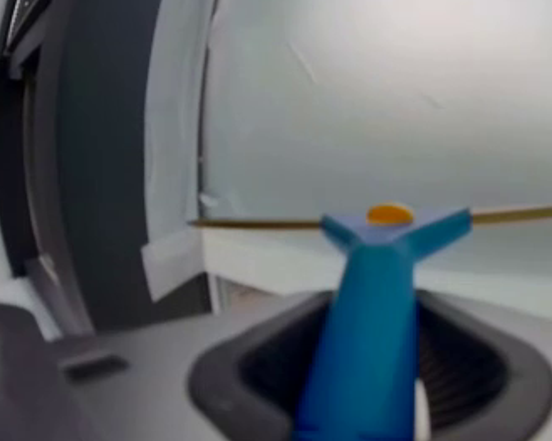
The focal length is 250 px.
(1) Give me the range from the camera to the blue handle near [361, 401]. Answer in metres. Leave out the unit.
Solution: 0.067
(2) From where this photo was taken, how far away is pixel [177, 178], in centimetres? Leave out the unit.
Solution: 22.5
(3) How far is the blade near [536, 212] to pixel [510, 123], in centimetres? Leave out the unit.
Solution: 6.2
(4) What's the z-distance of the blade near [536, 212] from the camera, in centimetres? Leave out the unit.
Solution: 10.3
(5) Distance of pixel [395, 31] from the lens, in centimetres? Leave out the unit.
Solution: 11.9
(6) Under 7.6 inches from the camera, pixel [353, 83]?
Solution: yes
